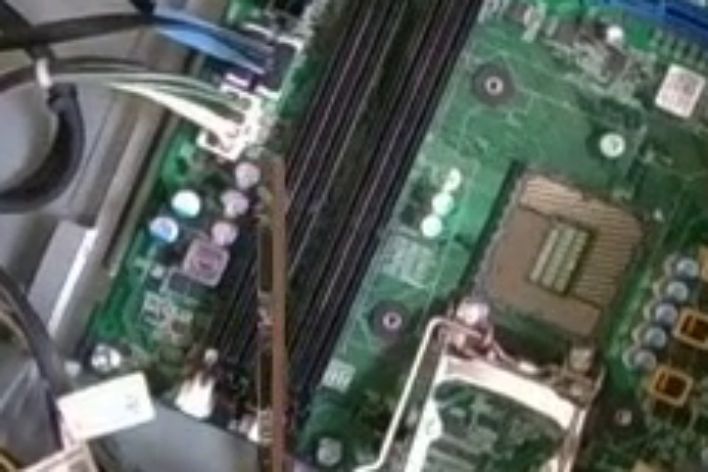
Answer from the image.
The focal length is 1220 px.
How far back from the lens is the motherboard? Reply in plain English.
Roughly 35.2 centimetres.
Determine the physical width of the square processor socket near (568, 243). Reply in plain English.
Just about 4.0 centimetres.
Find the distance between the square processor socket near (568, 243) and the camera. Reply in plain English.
Maybe 35.6 centimetres.
